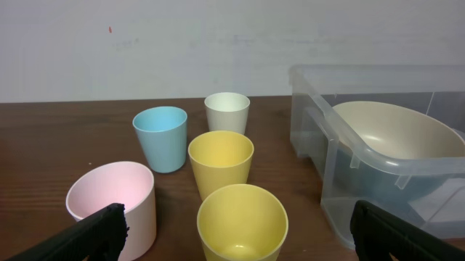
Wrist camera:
Prompt: Would a coin placed midway between the pink cup at 118,182 and the yellow cup at 220,149 be on the left of the yellow cup at 220,149 in the photo?
Response: Yes.

Prompt: If a cloth were dragged sideways across the view toward the right, which would be the final one it met, the yellow cup at 220,149 or the pink cup at 118,182?
Response: The yellow cup.

Prompt: Cropping away the lower part of the picture bit by bit, which of the light blue cup at 160,122 or the pink cup at 118,182 is the last to remain?
Response: The light blue cup.

Prompt: Suppose two copies of the light blue cup at 160,122 slid sideways at the same speed in opposite directions. Which way, left or right, is the one that exits the photo last going?
Response: Right.

Prompt: If the light blue cup at 160,122 were nudged toward the picture's centre line, which way would it travel, right or left?
Response: Right.

